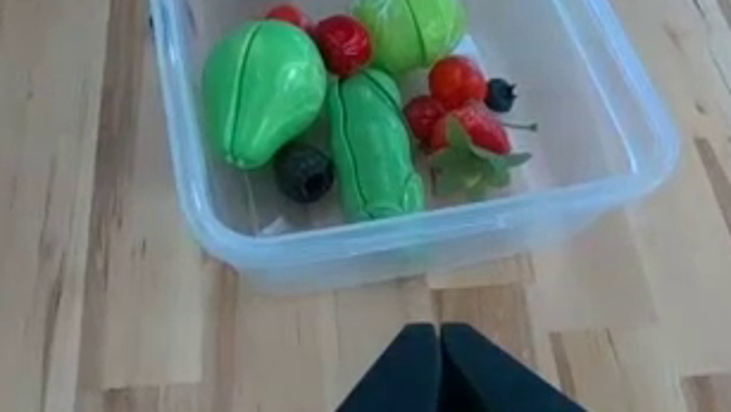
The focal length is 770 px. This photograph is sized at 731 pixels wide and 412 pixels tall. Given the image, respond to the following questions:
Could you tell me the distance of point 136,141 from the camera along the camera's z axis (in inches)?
13.13

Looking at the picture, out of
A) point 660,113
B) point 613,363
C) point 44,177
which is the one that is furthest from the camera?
point 44,177

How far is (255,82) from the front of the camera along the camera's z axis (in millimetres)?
303

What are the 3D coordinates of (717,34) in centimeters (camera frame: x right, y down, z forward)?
(18.3, -8.9, 40.0)

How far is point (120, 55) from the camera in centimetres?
35.8

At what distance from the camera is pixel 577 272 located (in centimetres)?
31.7

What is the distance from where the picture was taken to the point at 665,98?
1.224 feet

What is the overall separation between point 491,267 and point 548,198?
0.202 feet

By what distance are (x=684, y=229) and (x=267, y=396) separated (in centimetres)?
19.1

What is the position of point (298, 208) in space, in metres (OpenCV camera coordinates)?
(-0.028, 0.001, 0.323)

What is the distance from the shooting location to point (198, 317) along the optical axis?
29.3 cm

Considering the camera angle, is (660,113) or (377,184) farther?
(377,184)

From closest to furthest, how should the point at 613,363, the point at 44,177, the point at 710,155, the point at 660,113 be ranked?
the point at 660,113, the point at 613,363, the point at 44,177, the point at 710,155

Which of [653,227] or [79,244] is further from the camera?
[653,227]

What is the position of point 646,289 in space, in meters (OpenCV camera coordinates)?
(0.116, 0.034, 0.316)

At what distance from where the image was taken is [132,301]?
294mm

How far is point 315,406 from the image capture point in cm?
27.9

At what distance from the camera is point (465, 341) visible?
98 mm

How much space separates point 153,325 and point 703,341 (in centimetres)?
21.5

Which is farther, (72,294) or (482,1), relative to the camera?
(482,1)

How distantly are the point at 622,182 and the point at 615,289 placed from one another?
0.221 feet
